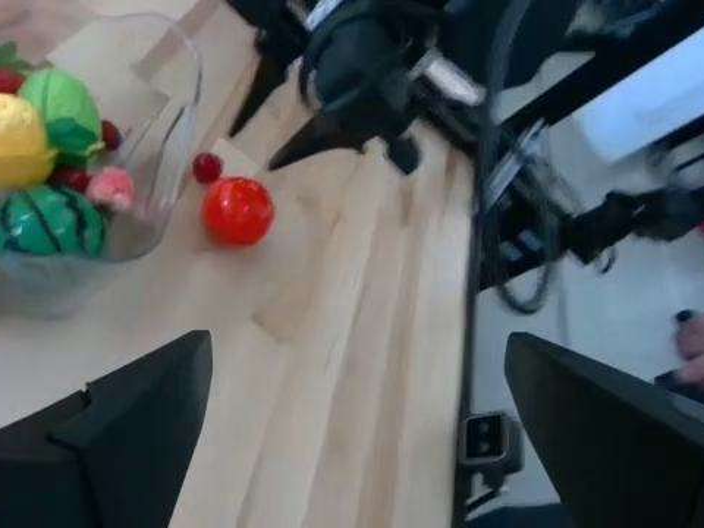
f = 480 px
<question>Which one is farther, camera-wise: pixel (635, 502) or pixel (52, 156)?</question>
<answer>Probably pixel (52, 156).</answer>
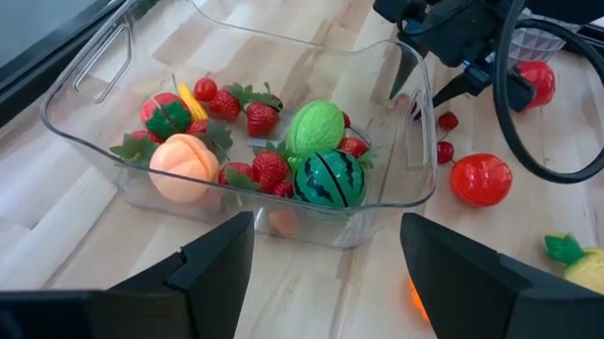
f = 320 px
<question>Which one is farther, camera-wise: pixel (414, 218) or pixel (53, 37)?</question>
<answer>Probably pixel (53, 37).</answer>
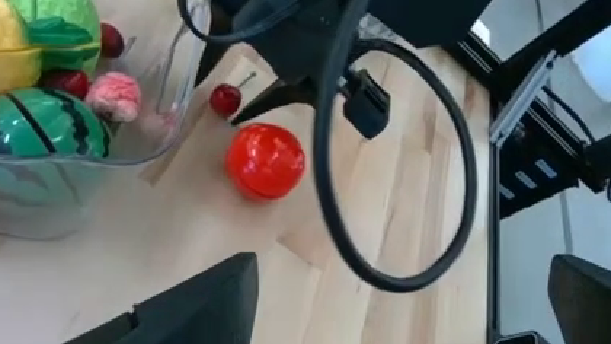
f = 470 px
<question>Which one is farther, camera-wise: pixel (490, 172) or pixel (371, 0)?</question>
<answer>Probably pixel (490, 172).</answer>
